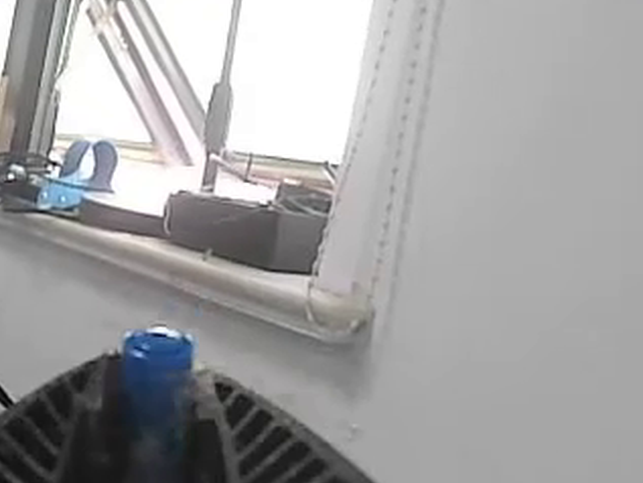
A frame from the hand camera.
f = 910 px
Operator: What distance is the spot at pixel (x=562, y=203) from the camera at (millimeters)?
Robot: Around 579 millimeters.
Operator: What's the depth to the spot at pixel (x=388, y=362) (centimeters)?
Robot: The depth is 67 centimeters.
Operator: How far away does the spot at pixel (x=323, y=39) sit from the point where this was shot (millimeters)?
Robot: That's 1117 millimeters.
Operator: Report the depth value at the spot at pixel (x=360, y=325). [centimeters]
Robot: I'd say 69 centimeters.
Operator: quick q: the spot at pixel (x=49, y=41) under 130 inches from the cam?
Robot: Yes
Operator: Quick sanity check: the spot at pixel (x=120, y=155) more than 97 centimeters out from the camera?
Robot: Yes
